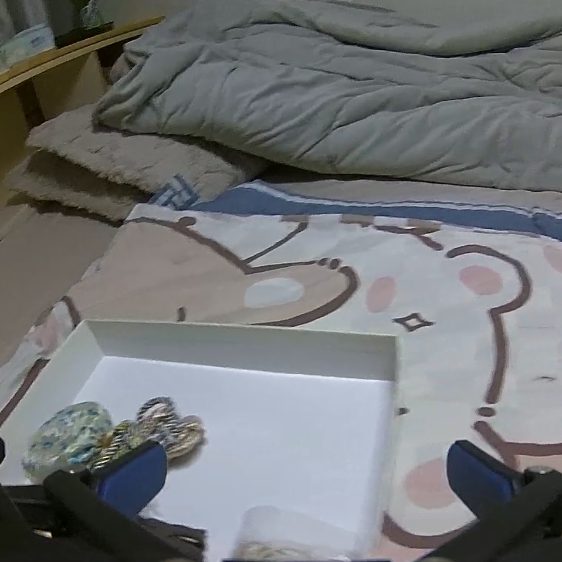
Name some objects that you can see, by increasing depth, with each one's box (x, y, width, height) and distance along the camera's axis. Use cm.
- clear plastic container: [231, 506, 127, 56]; 23.2 cm
- beige pillow: [27, 104, 242, 95]; 62.0 cm

